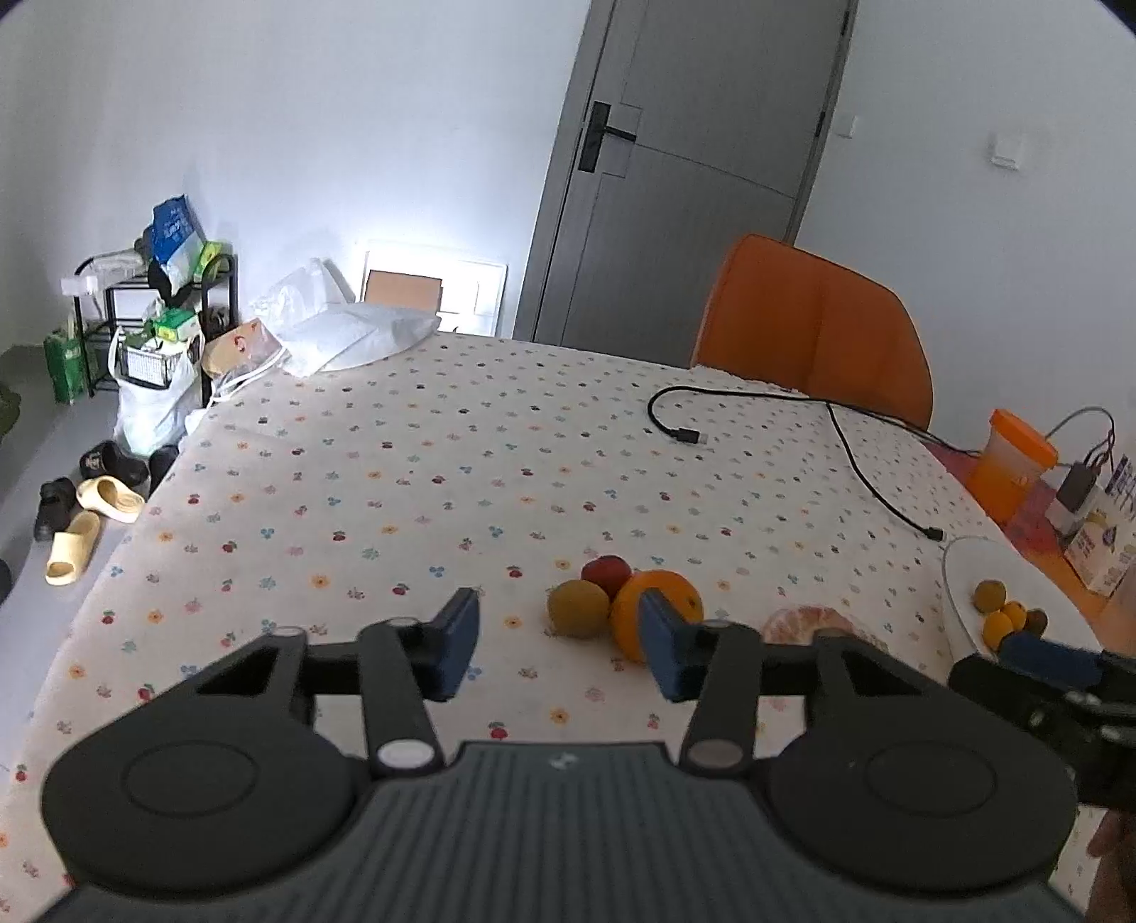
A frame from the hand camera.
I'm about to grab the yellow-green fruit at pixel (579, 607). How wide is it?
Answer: 1.1 inches
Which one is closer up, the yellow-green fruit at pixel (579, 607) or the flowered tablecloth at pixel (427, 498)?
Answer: the yellow-green fruit
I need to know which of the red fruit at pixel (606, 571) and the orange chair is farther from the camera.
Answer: the orange chair
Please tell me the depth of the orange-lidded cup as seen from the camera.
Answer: 16.9 inches
